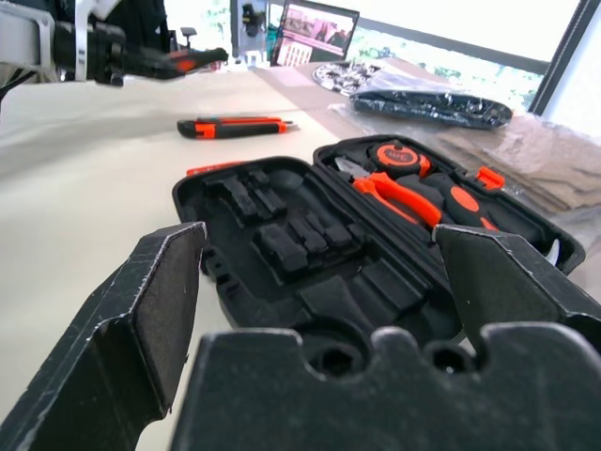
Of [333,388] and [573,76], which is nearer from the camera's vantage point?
[333,388]

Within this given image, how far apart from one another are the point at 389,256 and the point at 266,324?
112 millimetres

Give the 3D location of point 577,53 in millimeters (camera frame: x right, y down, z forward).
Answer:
(574, -353, 751)

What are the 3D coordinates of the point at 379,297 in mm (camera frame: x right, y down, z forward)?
(60, 51, 265)

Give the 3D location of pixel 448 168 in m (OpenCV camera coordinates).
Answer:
(0.163, -0.061, 0.397)

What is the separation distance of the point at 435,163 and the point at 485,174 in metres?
0.053

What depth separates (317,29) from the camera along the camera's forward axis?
1.004 meters

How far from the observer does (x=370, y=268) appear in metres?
0.282

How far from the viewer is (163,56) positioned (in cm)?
41.7

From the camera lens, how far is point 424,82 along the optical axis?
595 millimetres

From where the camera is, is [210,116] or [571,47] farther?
[571,47]

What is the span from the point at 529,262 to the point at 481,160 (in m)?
0.430

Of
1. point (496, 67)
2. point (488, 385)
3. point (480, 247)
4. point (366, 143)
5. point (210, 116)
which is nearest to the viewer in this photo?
point (488, 385)

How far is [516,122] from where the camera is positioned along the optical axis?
52.8 centimetres

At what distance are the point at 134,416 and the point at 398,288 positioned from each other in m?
0.229

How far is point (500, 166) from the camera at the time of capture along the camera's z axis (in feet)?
1.417

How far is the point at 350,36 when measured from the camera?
36.28 inches

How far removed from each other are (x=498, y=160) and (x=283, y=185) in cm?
26.4

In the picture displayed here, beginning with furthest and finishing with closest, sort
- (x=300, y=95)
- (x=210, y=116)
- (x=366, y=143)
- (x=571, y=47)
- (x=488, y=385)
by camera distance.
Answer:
(x=571, y=47) > (x=300, y=95) > (x=210, y=116) > (x=366, y=143) > (x=488, y=385)

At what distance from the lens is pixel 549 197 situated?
0.386m

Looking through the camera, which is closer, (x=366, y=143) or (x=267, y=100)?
(x=366, y=143)

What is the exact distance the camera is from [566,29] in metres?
0.742

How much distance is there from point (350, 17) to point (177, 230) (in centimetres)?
98.8
